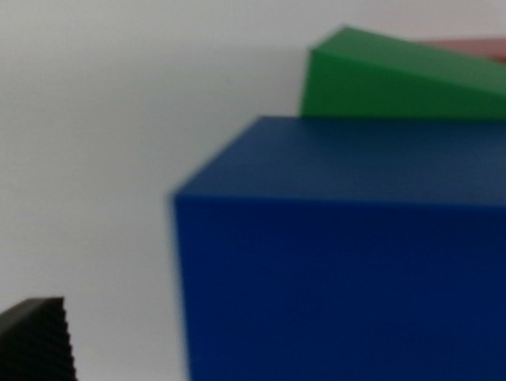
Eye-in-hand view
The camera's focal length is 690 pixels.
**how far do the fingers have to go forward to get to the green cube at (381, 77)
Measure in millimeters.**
64 millimeters

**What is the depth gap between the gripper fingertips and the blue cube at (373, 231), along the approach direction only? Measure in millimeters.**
7 millimeters

